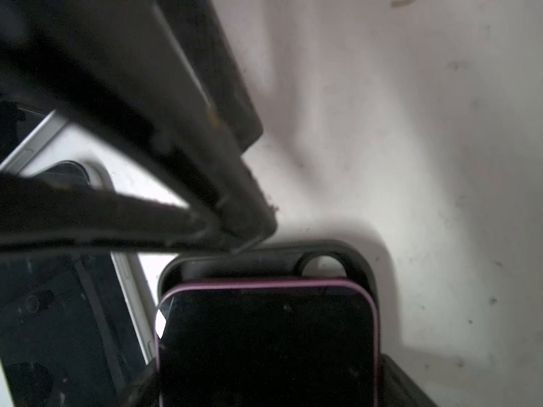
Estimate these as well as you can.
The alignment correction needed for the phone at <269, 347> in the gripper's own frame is 0 mm to the right and 16 mm up.
